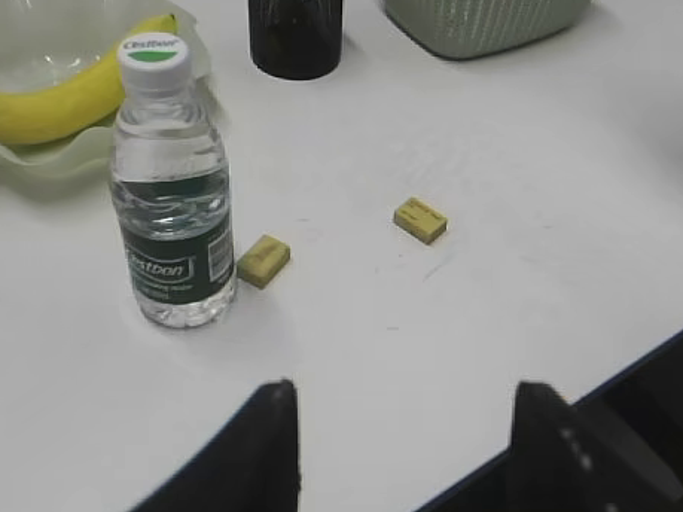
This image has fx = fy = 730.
- If a person looks straight into the lens, is the bottle at 170,167 on their right side relative to the yellow eraser at 414,216?
- yes
- If a vertical line is drawn on the image halfway between the bottle at 170,167 and the yellow eraser at 414,216, is the bottle at 170,167 to its right or left?
- left
